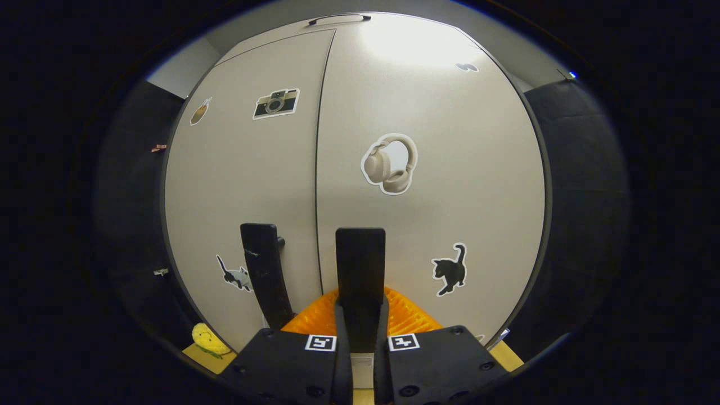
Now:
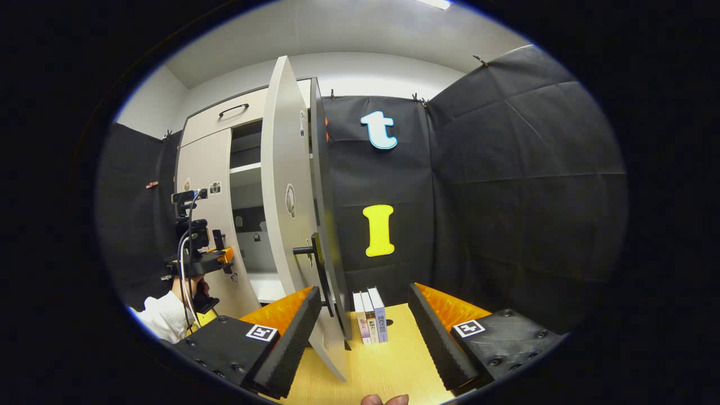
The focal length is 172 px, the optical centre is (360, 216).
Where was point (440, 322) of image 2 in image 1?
on the gripper
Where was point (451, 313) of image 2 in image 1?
on the gripper
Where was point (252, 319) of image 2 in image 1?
on the gripper
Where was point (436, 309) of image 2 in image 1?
on the gripper
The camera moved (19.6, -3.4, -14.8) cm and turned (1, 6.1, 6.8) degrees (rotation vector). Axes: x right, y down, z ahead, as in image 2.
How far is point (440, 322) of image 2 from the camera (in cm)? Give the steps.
Match in image 1: it moves with the camera, so can't triangulate
Depth ≈ 6.9 cm
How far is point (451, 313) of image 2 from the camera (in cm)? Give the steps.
Match in image 1: it moves with the camera, so can't triangulate
Depth ≈ 7.6 cm
